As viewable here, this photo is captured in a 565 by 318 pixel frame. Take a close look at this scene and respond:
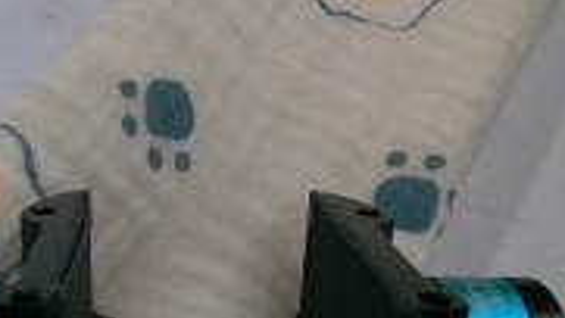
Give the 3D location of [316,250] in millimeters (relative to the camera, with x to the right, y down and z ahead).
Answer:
(4, 13, 95)

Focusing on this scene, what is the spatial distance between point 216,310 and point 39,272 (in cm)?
3.2

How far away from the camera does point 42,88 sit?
10.9 centimetres

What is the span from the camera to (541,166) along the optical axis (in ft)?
0.488

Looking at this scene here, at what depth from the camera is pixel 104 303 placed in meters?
0.092

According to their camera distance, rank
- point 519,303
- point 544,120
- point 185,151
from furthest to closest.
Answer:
point 544,120 → point 185,151 → point 519,303

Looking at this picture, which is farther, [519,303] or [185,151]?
[185,151]

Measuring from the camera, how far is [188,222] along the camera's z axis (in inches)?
4.09

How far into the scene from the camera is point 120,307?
0.092m

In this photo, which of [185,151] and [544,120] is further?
[544,120]

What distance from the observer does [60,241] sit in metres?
0.077

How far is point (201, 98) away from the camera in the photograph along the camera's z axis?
12.0 centimetres

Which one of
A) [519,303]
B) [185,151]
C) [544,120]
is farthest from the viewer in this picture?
[544,120]

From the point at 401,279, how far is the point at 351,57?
0.071 m

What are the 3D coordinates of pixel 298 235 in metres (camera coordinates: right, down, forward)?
(0.002, 0.012, 0.108)

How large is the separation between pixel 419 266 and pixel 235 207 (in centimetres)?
3.0

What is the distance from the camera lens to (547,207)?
0.472 feet

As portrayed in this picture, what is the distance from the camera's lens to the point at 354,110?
13.1 centimetres

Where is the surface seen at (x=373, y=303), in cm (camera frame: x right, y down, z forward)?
(1.0, 1.6, 7.9)

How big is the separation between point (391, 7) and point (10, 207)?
9.3 centimetres

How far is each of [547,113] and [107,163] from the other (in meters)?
0.097

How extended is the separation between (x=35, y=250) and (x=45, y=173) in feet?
0.091

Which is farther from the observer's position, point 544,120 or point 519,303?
point 544,120
